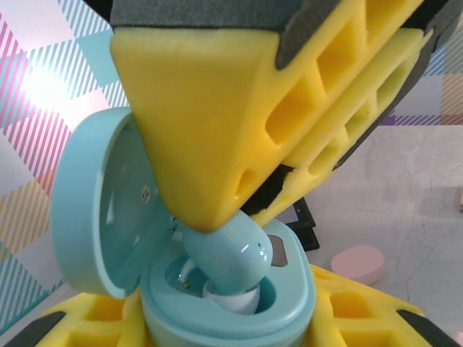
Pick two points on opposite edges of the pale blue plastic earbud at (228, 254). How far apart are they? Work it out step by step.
Real span ~ 1.6 cm
Edges: (195, 263), (270, 244)
Apparent span = sqrt((270 - 195)**2 + (263 - 244)**2) = 77 px
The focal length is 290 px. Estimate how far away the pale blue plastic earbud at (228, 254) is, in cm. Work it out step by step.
Depth = focal length * real span / apparent span = 290 * 1.6 / 77 = 6.0 cm
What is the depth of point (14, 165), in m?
0.436
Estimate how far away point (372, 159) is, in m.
0.525
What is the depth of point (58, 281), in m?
0.496
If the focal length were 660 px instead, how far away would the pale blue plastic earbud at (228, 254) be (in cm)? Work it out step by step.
Depth = focal length * real span / apparent span = 660 * 1.6 / 77 = 13.7 cm
